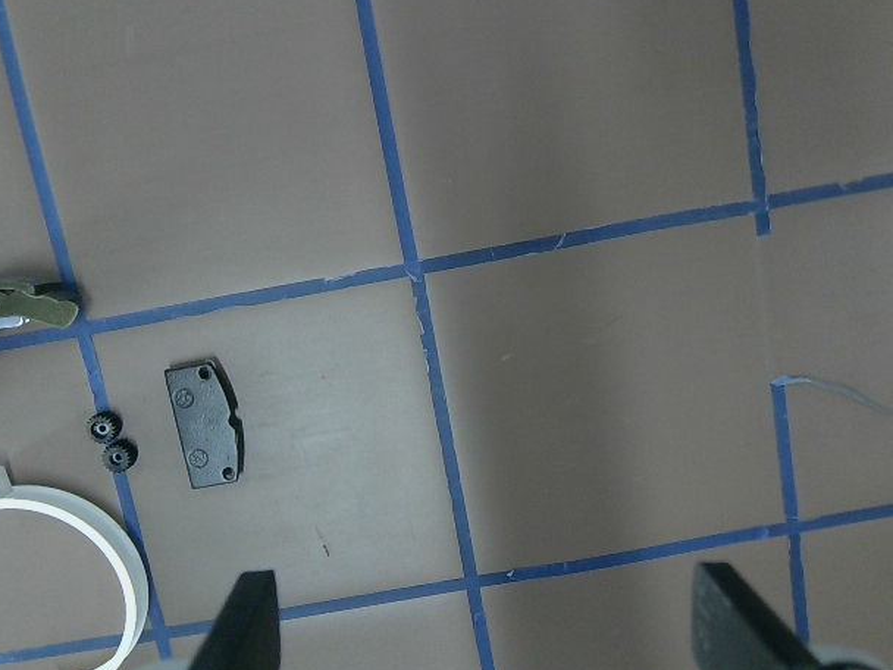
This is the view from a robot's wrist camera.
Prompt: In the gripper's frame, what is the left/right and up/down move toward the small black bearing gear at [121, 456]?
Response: It's 24 centimeters to the left and 7 centimeters down.

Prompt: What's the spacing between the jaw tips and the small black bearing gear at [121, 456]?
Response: Looks like 41 centimeters.

